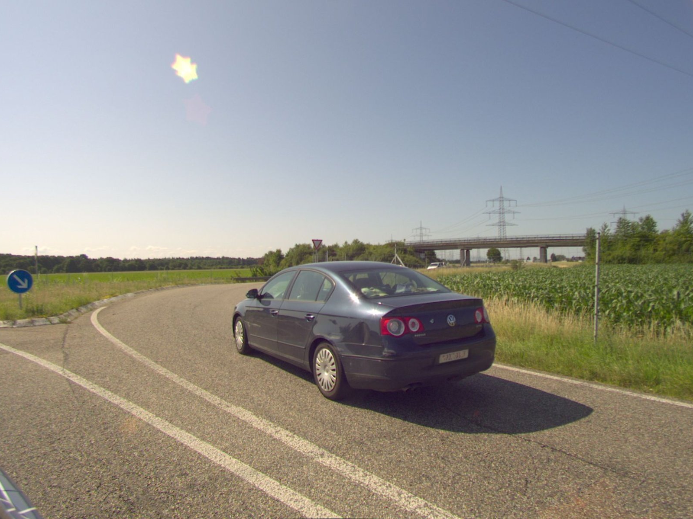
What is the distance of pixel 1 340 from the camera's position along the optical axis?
815 cm

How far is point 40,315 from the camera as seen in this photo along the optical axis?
1030cm

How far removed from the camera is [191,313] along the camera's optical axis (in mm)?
12580

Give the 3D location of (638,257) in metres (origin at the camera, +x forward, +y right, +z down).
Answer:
(80.61, 53.37, -0.41)

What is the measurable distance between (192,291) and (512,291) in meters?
21.4

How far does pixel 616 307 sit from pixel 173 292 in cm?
2001

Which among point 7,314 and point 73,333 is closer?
point 73,333

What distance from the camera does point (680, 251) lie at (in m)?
78.7

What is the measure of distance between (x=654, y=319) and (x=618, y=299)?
1247 mm

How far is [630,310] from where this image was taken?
10.9 m

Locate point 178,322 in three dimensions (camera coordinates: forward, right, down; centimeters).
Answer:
(1048, -412, 150)

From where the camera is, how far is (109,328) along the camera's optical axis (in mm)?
9600

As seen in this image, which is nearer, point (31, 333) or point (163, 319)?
point (31, 333)

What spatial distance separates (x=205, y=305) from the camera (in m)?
15.2

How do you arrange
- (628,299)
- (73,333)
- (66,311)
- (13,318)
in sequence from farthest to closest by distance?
(628,299) > (66,311) > (13,318) > (73,333)

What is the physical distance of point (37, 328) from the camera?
377 inches

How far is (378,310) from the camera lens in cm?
532

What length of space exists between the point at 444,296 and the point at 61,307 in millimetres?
11748

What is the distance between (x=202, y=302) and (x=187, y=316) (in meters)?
4.60

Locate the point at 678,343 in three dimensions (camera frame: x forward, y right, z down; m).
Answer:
(6.88, 5.16, 1.27)

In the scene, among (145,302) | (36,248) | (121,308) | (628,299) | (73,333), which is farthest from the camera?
(36,248)

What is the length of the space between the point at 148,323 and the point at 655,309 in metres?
12.3

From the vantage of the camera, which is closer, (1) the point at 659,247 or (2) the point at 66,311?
(2) the point at 66,311
